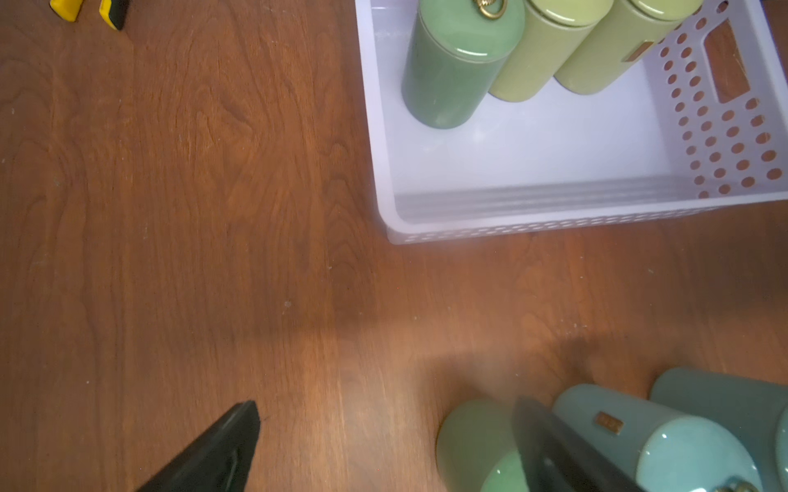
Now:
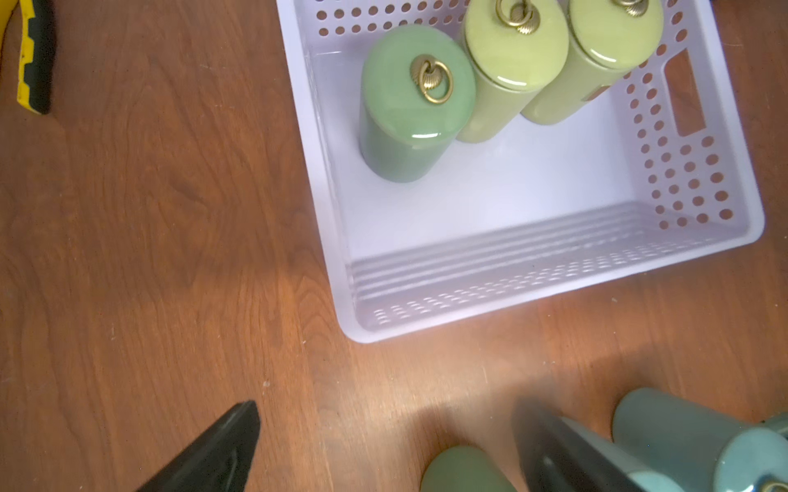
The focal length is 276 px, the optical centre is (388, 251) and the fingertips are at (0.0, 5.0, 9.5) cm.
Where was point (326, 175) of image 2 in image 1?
[380, 91]
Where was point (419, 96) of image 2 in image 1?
[475, 9]
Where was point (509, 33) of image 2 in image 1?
out of view
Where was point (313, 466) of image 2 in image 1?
[326, 398]
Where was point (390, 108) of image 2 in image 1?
[445, 20]
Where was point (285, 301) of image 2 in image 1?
[315, 225]
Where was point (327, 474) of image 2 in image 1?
[339, 409]
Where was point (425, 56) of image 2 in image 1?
out of view
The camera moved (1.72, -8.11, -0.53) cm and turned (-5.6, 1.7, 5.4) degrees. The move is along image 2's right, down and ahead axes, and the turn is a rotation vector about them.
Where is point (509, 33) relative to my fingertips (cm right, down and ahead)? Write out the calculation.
Same point in image 1: out of view, so can't triangulate
Depth ≈ 19.1 cm
Right of the camera ≈ 8.4 cm
Down from the camera ≈ -14.2 cm
From the fingertips = (right, down, depth) − fingertips = (8.4, -14.2, 19.1) − (0.0, 5.0, 9.5) = (8.4, -19.2, 9.6) cm
Between the fingers? no
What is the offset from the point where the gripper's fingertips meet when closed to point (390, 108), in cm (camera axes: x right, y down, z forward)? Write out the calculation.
Same point in image 1: (445, 20)
Lens distortion: small
With the camera's turn undone = (445, 20) rotated by (5.6, -1.7, -5.4) degrees = (416, -33)
Disparity in y = -33 − 108 = -141 px
Pixels from centre = -33 − 251 = -284 px
Depth = (focal length × move down − pixels from centre × move ahead) ÷ disparity = (276 × (-8.11) − (-284) × (-0.53)) ÷ (-141) = (-2238.36 − 150.52) ÷ (-141) = -2388.88 ÷ (-141) = 16.9 cm
Right of the camera ≈ 0.1 cm
Down from the camera ≈ -8.3 cm
From the fingertips = (right, down, depth) − fingertips = (0.1, -8.3, 16.9) − (0.0, 5.0, 9.5) = (0.1, -13.3, 7.4) cm
Between the fingers? no
